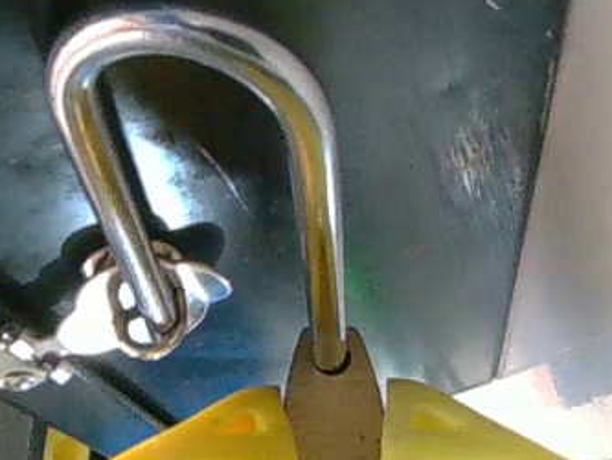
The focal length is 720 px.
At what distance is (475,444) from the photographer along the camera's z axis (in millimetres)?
77

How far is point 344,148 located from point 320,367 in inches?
1.05

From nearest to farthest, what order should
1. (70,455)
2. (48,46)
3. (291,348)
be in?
1. (48,46)
2. (291,348)
3. (70,455)

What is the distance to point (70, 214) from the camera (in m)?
0.080

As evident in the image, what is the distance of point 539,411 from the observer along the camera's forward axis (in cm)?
15.5

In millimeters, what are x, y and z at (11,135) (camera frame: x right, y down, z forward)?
(-27, -9, 67)

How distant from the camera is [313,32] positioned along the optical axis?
62 millimetres

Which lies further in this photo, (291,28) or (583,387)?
(583,387)

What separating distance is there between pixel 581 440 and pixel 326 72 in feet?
0.309

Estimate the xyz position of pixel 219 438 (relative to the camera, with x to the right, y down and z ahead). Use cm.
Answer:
(-0.9, 2.2, 8.0)

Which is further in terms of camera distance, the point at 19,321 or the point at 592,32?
the point at 19,321

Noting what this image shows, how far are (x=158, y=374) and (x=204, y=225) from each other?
0.048 metres

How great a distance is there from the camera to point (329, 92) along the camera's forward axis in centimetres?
7.0

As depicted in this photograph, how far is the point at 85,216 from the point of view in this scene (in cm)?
8.1

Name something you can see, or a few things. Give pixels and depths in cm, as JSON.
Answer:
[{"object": "padlock", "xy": [337, 437], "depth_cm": 8.3}]

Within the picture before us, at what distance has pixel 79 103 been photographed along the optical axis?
0.204 feet

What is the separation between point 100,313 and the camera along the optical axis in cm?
9.6

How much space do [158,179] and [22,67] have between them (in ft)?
0.067
